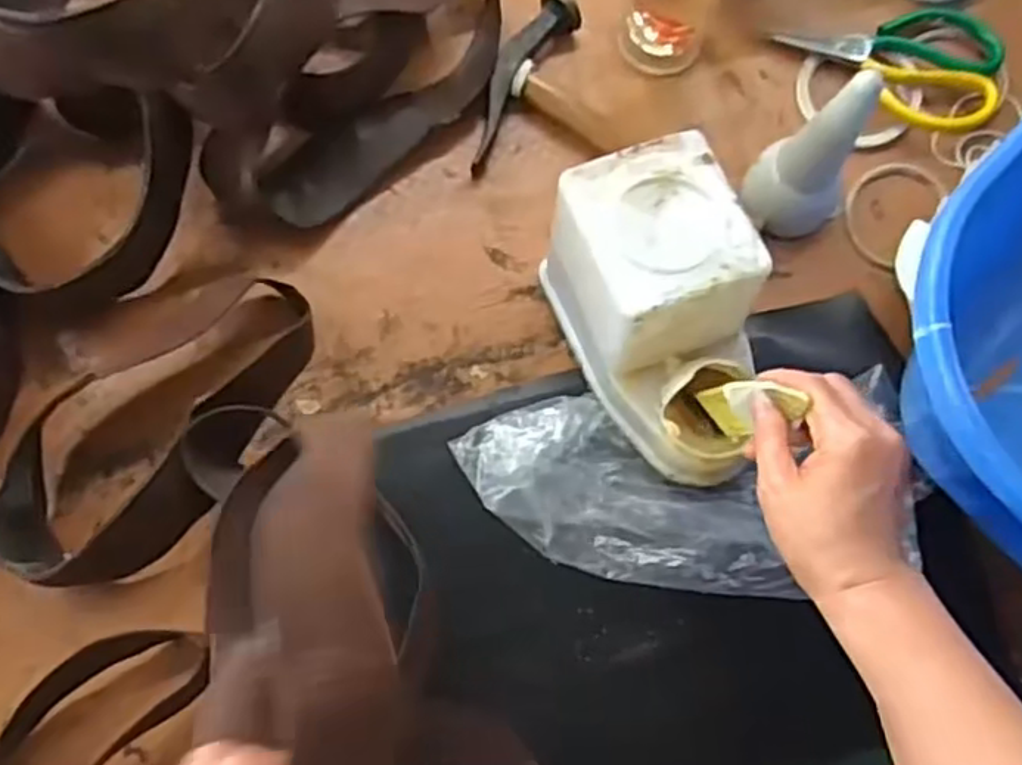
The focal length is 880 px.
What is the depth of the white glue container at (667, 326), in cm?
60.4
